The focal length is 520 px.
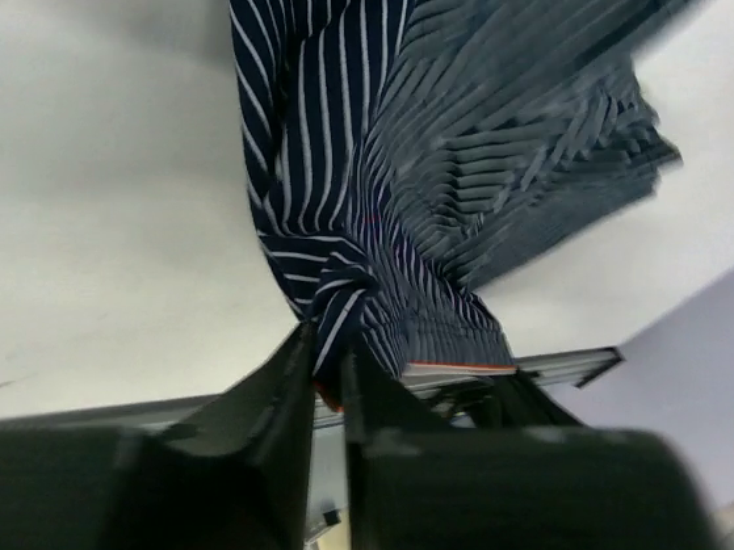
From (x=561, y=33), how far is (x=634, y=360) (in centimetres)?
74.7

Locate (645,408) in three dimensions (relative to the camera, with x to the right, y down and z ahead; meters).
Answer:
(0.434, 0.209, 0.816)

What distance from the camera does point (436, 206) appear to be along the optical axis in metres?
0.273

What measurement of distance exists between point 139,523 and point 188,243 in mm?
205

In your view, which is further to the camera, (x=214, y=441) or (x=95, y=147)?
(x=95, y=147)

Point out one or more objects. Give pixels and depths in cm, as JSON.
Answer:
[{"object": "striped cloth", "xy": [431, 187], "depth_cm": 25.8}]

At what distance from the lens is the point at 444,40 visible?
0.636 ft

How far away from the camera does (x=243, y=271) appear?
0.262m

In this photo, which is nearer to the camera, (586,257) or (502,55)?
(502,55)

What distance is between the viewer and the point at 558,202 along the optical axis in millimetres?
316

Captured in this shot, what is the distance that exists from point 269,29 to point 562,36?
130 millimetres

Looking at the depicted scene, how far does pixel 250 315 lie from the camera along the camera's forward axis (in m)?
0.301

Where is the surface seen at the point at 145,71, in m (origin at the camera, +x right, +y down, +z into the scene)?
(-0.070, -0.064, 0.158)

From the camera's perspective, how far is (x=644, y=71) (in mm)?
261

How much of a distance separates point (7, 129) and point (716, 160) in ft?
1.422

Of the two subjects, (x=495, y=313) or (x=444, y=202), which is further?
(x=495, y=313)

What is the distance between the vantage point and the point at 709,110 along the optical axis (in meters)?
0.319

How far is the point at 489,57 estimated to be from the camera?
8.26 inches
